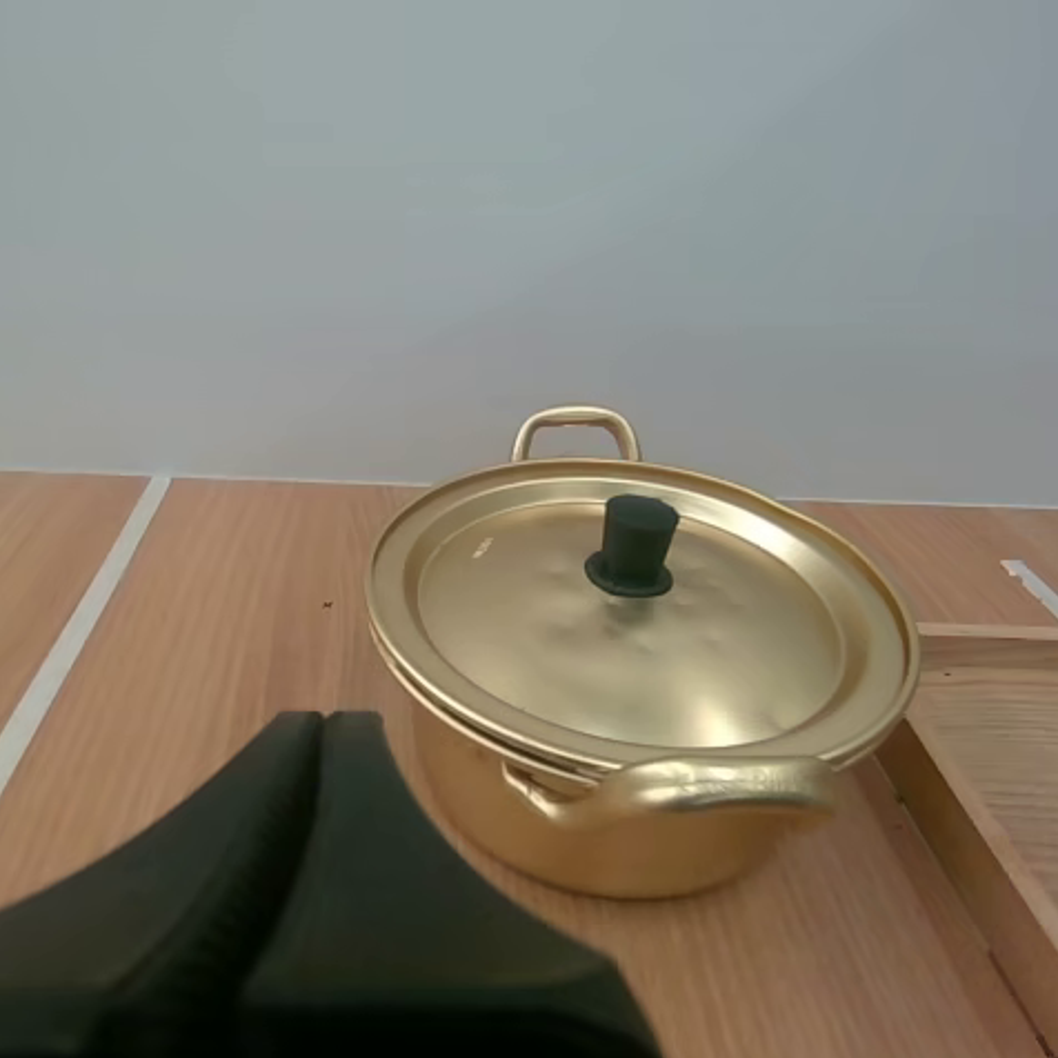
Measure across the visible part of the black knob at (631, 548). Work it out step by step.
Actual span ≈ 3.1 cm
Edges: (626, 597), (637, 497)
Span in pixels = √((637 - 626)² + (597 - 497)²) = 101 px
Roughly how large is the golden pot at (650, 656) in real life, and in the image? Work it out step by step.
Actual span ≈ 15.5 cm
Edges: (381, 540), (830, 784)
Span in pixels = √((830 - 381)² + (784 - 540)²) = 511 px
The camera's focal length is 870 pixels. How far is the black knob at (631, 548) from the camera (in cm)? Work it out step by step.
Depth = focal length · actual span / span in pixels = 870 · 3.1 / 101 = 26.7 cm
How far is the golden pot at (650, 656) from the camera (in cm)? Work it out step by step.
Depth = focal length · actual span / span in pixels = 870 · 15.5 / 511 = 26.4 cm
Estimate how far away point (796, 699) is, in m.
0.237
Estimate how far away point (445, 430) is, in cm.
47.1
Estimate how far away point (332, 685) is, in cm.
34.2
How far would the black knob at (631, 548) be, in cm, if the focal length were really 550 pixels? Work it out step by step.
Depth = focal length · actual span / span in pixels = 550 · 3.1 / 101 = 16.9 cm
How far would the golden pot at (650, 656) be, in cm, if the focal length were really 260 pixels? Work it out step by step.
Depth = focal length · actual span / span in pixels = 260 · 15.5 / 511 = 7.9 cm
